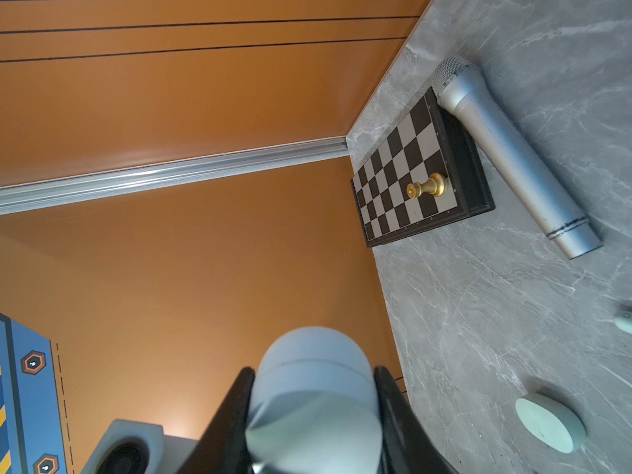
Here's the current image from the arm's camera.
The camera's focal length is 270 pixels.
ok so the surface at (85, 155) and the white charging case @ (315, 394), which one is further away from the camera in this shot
the surface at (85, 155)
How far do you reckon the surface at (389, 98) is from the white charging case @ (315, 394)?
506 millimetres
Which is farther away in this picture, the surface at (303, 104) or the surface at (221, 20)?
the surface at (303, 104)
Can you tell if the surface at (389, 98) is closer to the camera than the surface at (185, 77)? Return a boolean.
false
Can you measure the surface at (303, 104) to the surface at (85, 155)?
456 millimetres
